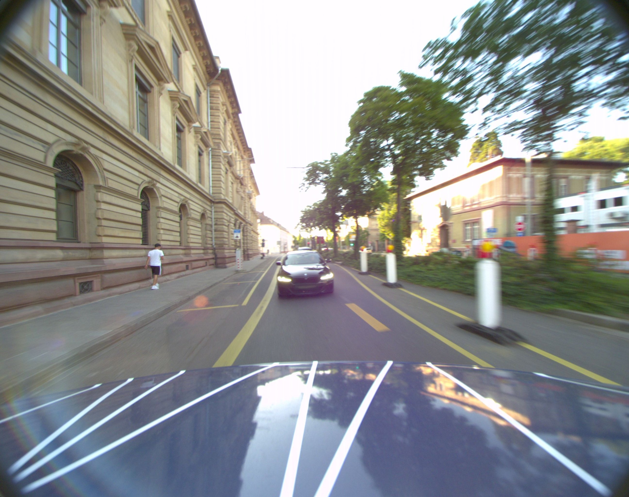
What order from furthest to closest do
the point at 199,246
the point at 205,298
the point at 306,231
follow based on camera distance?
the point at 306,231 → the point at 199,246 → the point at 205,298

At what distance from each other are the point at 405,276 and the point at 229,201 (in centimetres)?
1757

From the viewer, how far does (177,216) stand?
44.9 ft

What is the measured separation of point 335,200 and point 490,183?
19.7m

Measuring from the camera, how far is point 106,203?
7.21 meters

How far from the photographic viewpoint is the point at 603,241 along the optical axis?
11.0 m

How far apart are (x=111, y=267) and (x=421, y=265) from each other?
11854 millimetres

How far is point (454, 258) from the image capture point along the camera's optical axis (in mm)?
8668

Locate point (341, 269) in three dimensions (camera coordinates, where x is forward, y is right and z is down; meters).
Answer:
(16.18, 1.87, 1.34)

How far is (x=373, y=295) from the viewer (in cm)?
735

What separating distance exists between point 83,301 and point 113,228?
103 inches

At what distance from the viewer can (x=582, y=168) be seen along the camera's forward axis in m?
24.7

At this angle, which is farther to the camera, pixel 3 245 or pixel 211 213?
pixel 211 213

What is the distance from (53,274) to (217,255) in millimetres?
13073

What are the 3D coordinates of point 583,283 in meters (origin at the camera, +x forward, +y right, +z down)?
(4.46, 5.42, 0.66)

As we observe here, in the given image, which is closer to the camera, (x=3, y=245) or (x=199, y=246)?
(x=3, y=245)

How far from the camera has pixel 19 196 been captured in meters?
4.83

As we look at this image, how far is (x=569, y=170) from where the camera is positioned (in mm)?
24533

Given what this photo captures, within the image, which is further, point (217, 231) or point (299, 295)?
point (217, 231)

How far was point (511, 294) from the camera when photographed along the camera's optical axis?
521cm

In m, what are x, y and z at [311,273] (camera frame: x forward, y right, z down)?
(6.63, -0.14, 0.67)

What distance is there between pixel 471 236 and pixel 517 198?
5847 mm

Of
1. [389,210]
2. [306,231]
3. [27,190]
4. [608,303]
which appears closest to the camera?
[608,303]
